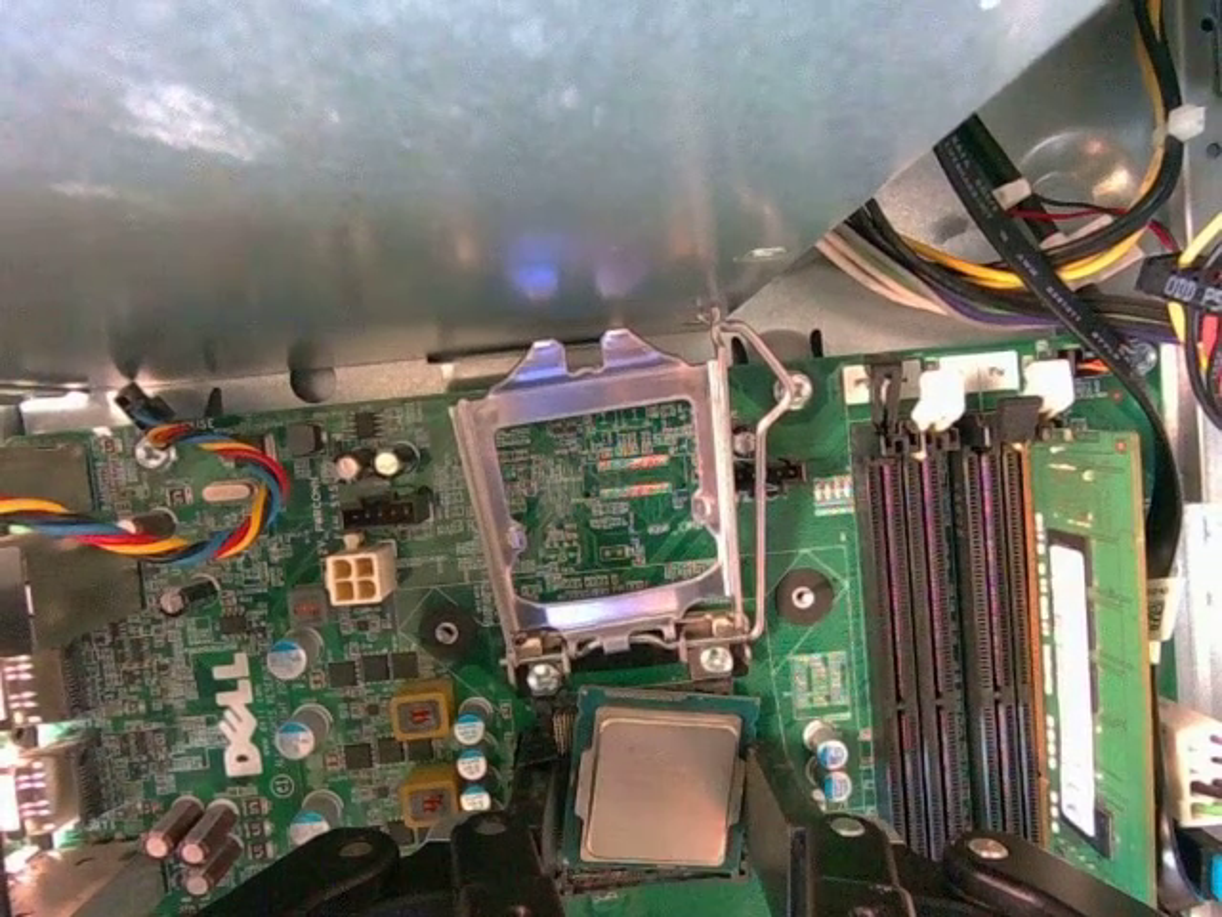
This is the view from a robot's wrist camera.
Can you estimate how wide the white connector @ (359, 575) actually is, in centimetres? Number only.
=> 1.4
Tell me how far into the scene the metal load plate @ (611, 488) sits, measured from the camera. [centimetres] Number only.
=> 15.9
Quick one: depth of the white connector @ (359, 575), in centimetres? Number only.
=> 14.7
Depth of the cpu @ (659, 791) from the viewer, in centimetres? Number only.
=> 15.1
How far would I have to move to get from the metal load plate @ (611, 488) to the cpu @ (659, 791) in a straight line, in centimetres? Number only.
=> 6.2
